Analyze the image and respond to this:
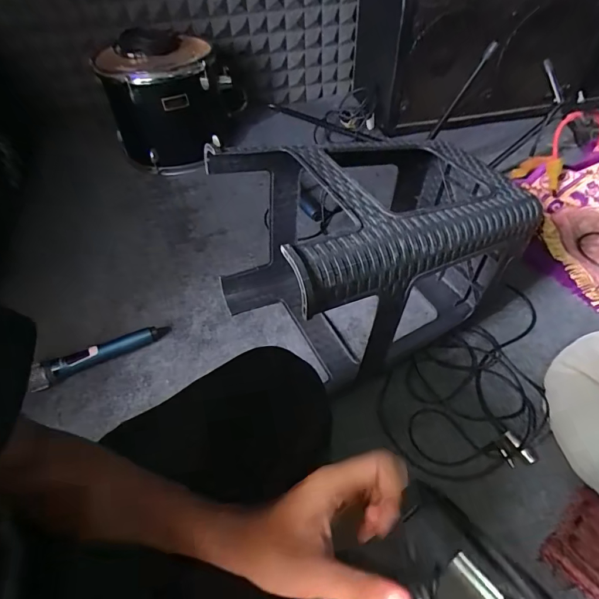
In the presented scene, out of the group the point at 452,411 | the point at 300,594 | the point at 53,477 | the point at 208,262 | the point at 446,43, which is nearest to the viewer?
the point at 300,594

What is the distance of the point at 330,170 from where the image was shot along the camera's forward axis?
0.60 m

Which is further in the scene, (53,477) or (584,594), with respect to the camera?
(584,594)

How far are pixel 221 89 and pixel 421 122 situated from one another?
2.055ft

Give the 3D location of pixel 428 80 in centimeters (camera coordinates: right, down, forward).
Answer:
(38.9, -66.3, 121.4)

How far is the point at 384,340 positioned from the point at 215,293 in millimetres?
463

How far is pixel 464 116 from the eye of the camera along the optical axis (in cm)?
131.2

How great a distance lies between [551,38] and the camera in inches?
44.64

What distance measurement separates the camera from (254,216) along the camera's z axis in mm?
1034

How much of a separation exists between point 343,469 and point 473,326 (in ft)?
2.10

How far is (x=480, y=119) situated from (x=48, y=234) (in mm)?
1399

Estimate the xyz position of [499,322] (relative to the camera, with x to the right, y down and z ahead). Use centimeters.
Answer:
(41.3, 4.7, 83.0)

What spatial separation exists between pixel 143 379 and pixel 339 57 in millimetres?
1277

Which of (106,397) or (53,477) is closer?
(53,477)

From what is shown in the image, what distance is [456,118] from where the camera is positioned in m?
1.31

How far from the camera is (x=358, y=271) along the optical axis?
0.47m

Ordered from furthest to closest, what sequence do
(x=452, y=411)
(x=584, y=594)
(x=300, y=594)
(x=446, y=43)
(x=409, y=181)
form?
(x=446, y=43), (x=409, y=181), (x=452, y=411), (x=584, y=594), (x=300, y=594)

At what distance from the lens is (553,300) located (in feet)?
2.84

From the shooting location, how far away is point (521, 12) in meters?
1.08

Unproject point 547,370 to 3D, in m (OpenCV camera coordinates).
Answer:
(0.453, 0.129, 0.734)

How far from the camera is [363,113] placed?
4.150 ft

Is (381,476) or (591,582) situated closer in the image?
(381,476)

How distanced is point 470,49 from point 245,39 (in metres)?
0.67
